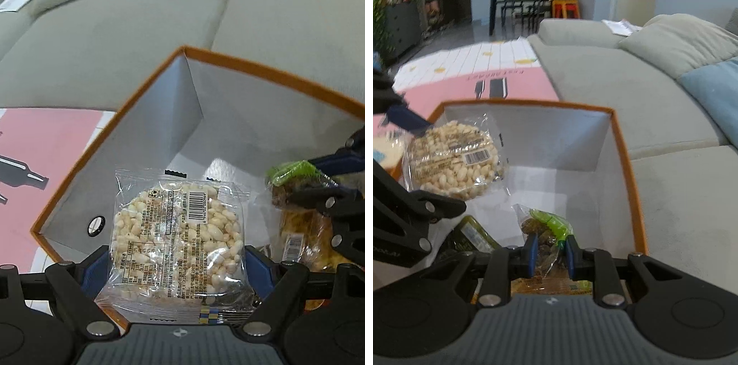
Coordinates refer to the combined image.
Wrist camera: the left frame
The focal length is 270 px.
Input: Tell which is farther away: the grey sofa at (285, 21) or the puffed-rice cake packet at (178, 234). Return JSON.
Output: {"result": "grey sofa"}
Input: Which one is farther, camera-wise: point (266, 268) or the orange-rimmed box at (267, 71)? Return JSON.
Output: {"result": "orange-rimmed box at (267, 71)"}
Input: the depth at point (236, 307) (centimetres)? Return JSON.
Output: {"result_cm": 11.8}
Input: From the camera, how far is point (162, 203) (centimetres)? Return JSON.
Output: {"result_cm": 13.6}
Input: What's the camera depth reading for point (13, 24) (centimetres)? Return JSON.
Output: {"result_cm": 68.9}
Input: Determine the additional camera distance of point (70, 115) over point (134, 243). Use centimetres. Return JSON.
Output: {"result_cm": 26.1}
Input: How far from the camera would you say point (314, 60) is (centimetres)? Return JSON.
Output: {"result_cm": 31.5}
